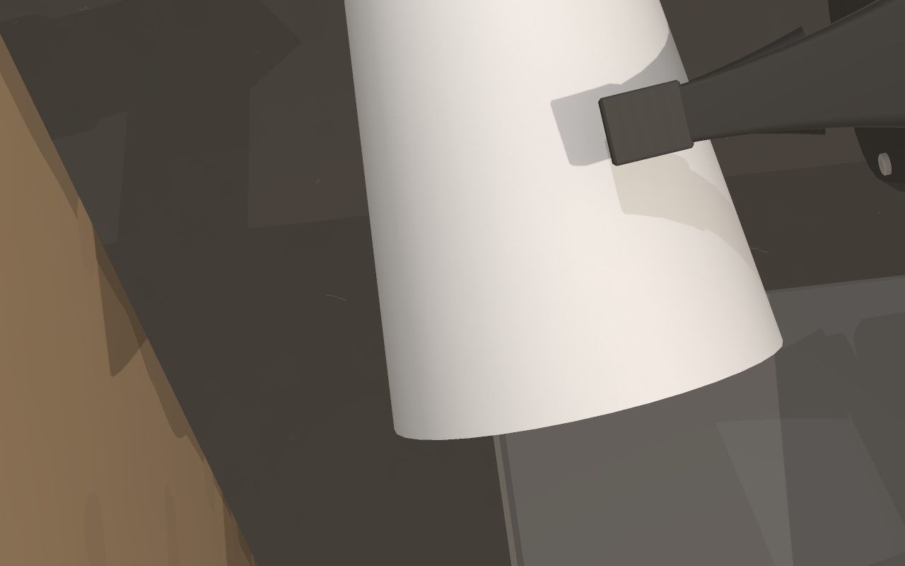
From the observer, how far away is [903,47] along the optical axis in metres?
0.279

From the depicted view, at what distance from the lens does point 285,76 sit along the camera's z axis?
4.497 ft

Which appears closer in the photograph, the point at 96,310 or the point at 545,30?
the point at 545,30

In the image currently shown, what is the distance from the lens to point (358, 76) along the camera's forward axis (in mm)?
324

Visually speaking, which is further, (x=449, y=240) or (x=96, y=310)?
(x=96, y=310)

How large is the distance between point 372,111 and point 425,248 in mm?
32

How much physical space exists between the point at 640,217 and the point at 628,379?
31 mm

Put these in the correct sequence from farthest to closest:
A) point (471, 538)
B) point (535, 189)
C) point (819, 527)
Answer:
1. point (471, 538)
2. point (819, 527)
3. point (535, 189)

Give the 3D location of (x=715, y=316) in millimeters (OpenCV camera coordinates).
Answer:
(52, 7, 306)

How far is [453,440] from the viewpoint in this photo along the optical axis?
1247mm

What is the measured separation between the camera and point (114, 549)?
0.430 metres

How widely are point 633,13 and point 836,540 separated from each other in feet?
0.849

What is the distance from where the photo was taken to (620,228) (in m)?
0.300

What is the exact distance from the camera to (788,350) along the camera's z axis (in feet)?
1.759

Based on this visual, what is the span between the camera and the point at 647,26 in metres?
0.313

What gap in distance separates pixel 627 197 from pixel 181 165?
3.517 ft

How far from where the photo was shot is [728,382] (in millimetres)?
532

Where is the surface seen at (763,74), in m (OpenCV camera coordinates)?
(0.057, -0.038, 0.284)

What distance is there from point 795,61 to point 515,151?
0.180 ft

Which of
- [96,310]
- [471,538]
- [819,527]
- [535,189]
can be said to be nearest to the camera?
[535,189]

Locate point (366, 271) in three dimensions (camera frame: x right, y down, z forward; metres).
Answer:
(-0.071, -0.010, 1.301)

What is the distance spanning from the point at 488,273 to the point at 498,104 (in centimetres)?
3.3
